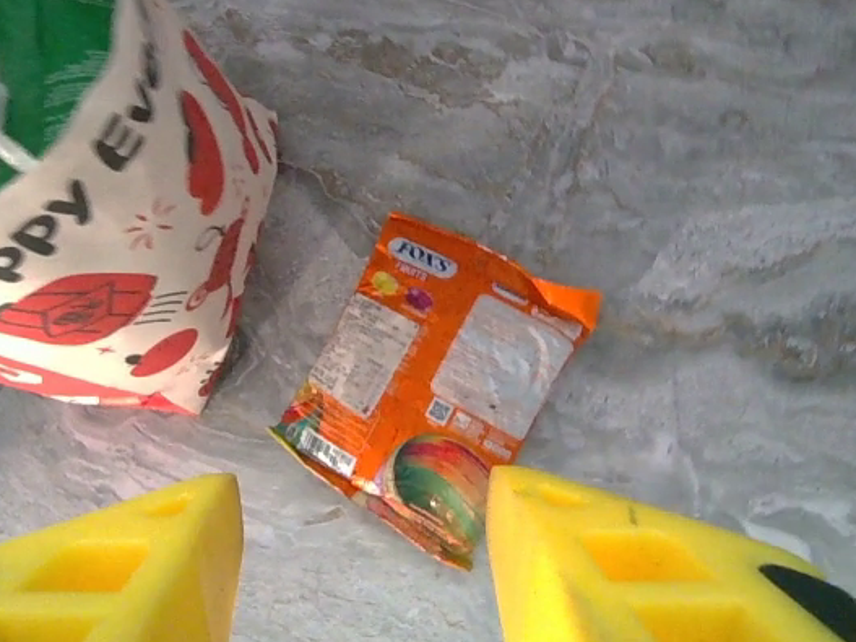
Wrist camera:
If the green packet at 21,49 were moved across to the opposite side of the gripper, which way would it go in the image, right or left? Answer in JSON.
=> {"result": "right"}
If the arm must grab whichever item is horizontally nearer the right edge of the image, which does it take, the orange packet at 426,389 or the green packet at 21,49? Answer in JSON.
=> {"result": "the orange packet"}
